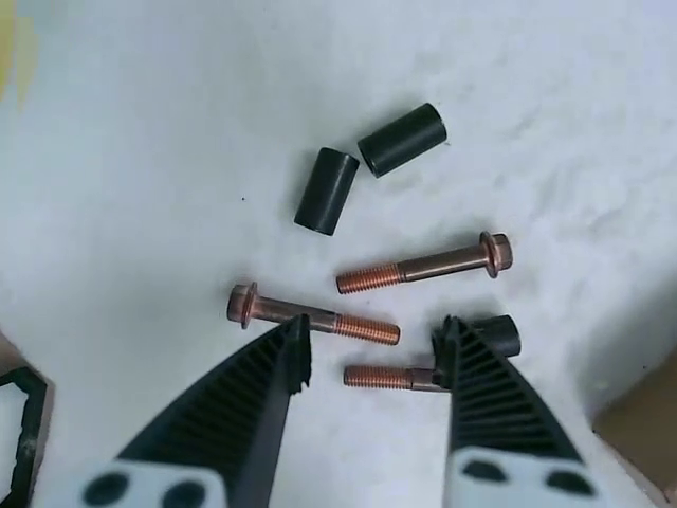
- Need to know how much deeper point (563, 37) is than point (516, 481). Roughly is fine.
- 5 in
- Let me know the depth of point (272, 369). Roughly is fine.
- 4 in
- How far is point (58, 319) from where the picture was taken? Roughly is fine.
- 8 in
